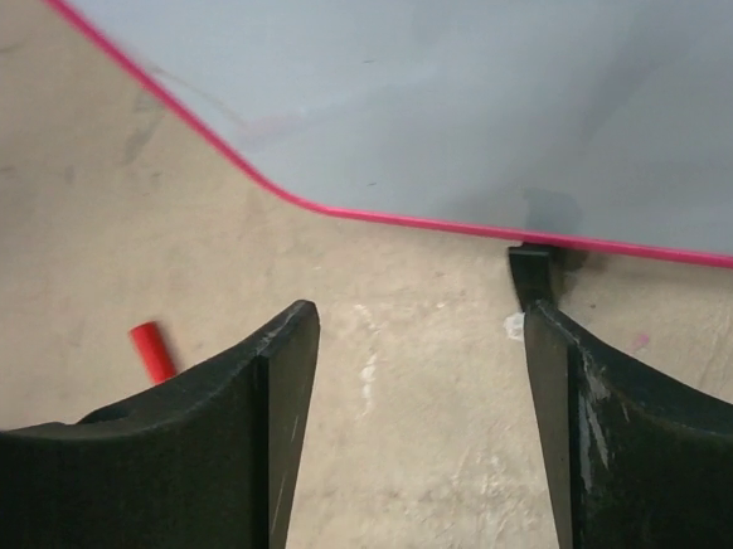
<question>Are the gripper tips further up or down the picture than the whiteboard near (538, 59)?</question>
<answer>down</answer>
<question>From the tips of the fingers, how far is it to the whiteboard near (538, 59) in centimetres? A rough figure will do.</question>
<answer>about 8 centimetres</answer>
